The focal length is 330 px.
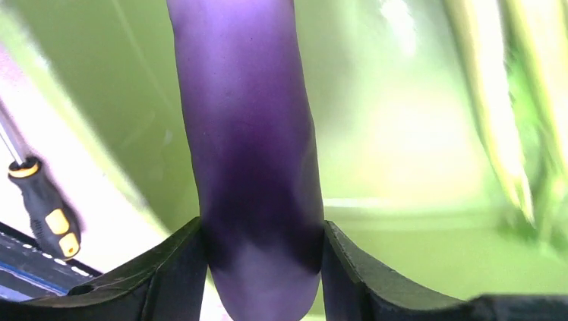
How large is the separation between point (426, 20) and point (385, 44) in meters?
0.018

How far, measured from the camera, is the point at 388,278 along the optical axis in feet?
0.262

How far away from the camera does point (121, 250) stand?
0.308m

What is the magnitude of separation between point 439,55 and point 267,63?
0.090 metres

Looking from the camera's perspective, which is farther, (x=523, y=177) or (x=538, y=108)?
(x=523, y=177)

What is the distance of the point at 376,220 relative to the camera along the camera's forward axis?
226mm

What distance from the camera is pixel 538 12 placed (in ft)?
0.377

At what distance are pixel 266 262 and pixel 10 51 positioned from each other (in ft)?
0.583

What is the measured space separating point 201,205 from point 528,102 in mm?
144

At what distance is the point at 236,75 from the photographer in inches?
3.78

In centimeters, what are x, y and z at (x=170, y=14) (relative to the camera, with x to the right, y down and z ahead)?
(-3.4, -4.4, 9.8)

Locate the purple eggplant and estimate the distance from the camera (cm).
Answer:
(252, 161), 10.5 cm

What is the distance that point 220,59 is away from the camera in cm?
9.5

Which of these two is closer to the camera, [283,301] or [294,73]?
[294,73]

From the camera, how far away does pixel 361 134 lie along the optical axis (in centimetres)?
18.3

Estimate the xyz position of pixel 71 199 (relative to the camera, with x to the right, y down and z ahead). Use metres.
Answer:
(-0.170, 0.031, 0.257)

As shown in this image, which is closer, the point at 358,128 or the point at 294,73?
the point at 294,73

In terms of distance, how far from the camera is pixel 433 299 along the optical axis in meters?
0.061
